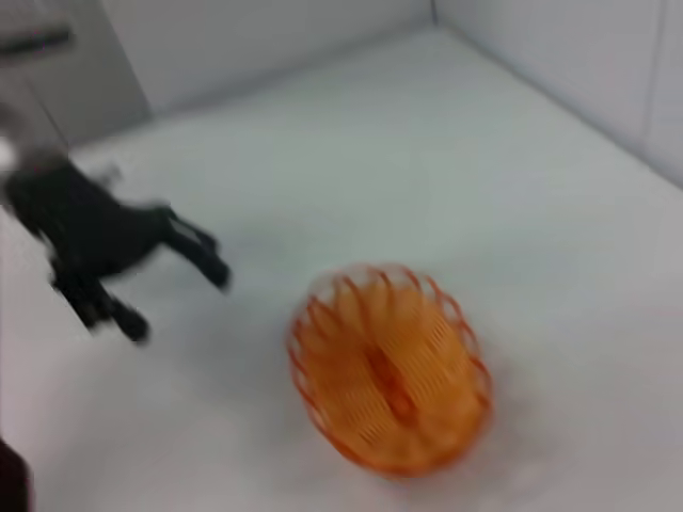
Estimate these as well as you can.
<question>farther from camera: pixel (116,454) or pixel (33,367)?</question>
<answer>pixel (33,367)</answer>
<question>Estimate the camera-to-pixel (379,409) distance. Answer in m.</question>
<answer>0.437 m</answer>
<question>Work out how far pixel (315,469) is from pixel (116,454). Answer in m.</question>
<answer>0.148 m</answer>
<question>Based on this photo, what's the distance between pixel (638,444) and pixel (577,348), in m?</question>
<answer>0.078 m</answer>
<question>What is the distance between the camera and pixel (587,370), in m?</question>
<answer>0.444 m</answer>
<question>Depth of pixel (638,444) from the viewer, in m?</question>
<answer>0.402 m</answer>
